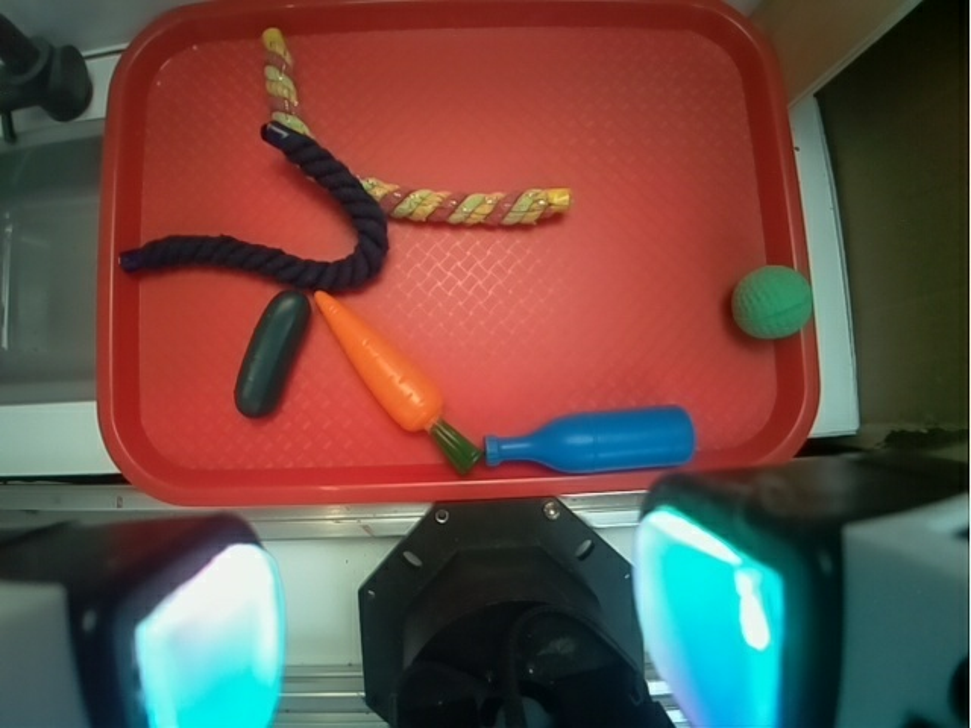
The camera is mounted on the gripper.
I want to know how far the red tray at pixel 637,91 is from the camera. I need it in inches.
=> 11.6 in.
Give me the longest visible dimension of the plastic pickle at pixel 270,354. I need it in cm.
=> 7.1 cm.
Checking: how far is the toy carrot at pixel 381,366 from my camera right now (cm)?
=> 26.1 cm.
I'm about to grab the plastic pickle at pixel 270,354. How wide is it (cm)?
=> 2.5 cm.
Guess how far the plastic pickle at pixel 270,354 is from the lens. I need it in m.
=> 0.260 m.
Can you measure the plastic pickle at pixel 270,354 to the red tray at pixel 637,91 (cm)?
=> 26.5 cm.
